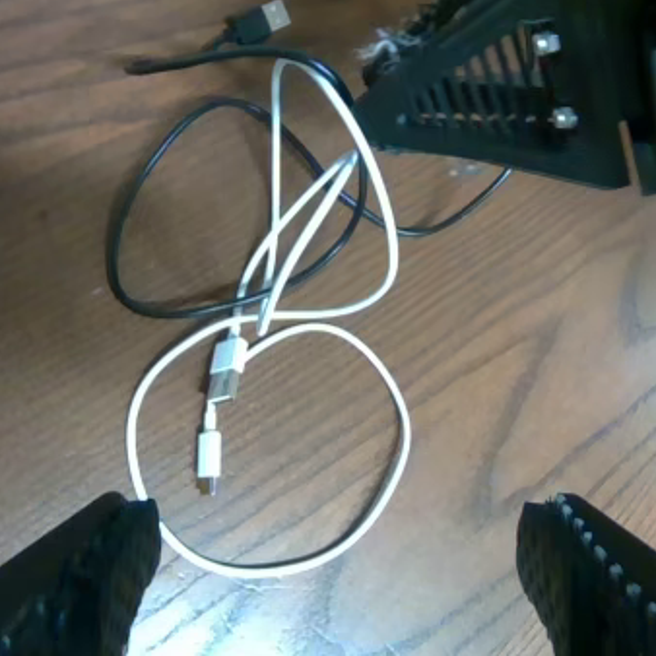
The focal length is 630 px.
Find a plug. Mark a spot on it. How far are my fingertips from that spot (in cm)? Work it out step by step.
Where the fingertips would meet: pixel (336, 531), depth ≈ 9.5 cm
Plug: pixel (231, 348), depth ≈ 25.9 cm
Ahead = object depth − fingertip depth = 25.9 − 9.5 = 16.4 cm
Right of the fingertips ≈ -4.4 cm
Down from the fingertips ≈ -1.7 cm
Distance = √(ahead² + right² + down²) = √(16.4² + (-4.4)² + (-1.7)²) = 17.1 cm
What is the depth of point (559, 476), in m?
0.312
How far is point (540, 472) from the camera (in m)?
0.308
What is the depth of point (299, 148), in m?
0.293
